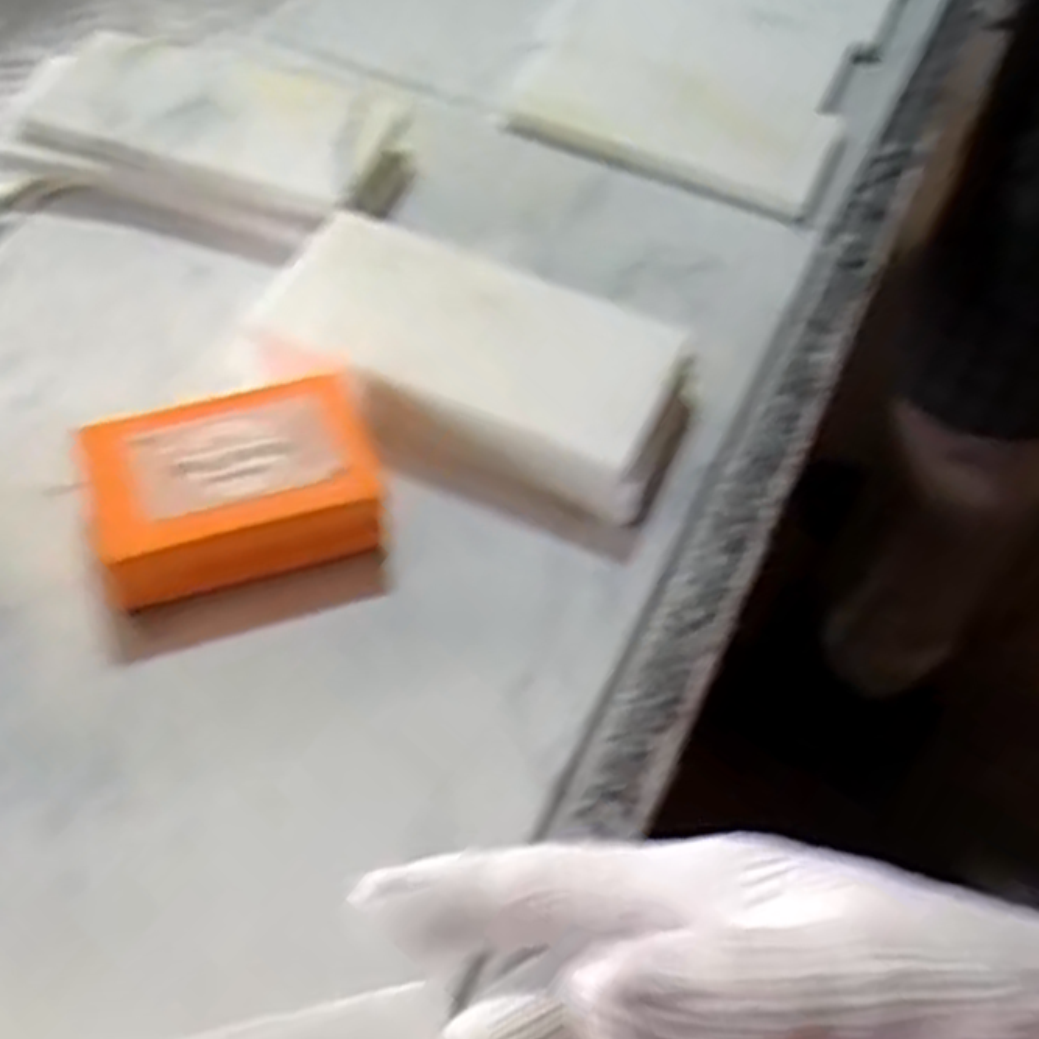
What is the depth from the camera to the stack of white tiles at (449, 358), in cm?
44.4
